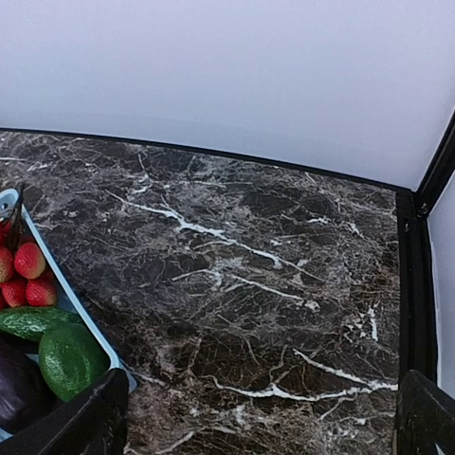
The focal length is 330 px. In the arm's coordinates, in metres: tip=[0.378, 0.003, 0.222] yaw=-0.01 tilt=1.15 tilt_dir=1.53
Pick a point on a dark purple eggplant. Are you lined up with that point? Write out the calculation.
Dark purple eggplant: at (13, 393)
Spot straight below the gripper: (251, 435)
Gap right in the image ≈ -0.204 m
Gap up in the image ≈ -0.003 m
Image right, in the arm's axes = (cos(yaw), sin(yaw)) = (cos(-0.01), sin(-0.01)) = (1.000, -0.010)
Image up, in the arm's axes = (-sin(yaw), cos(yaw)) = (0.010, 1.000)
Move = gap right × image right + gap up × image up = -0.204 × (1.000, -0.010) + (-0.003) × (0.010, 1.000) = (-0.204, -0.001) m
Goal = tip + move = (0.378, 0.003) + (-0.204, -0.001) = (0.174, 0.002) m
Distance to move = √((-0.204)² + (-0.001)²) = 0.204 m
Lined up (within 0.02 m)? 0.204 ≥ 0.02, so no
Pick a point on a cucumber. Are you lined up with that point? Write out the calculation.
Cucumber: at (27, 322)
Spot straight below the gripper: (251, 435)
Gap right in the image ≈ -0.233 m
Gap up in the image ≈ 0.075 m
Image right, in the arm's axes = (cos(yaw), sin(yaw)) = (cos(-0.01), sin(-0.01)) = (1.000, -0.010)
Image up, in the arm's axes = (-sin(yaw), cos(yaw)) = (0.010, 1.000)
Move = gap right × image right + gap up × image up = -0.233 × (1.000, -0.010) + 0.075 × (0.010, 1.000) = (-0.232, 0.077) m
Goal = tip + move = (0.378, 0.003) + (-0.232, 0.077) = (0.146, 0.080) m
Distance to move = √((-0.232)² + 0.077²) = 0.244 m
Lined up (within 0.02 m)? 0.244 ≥ 0.02, so no
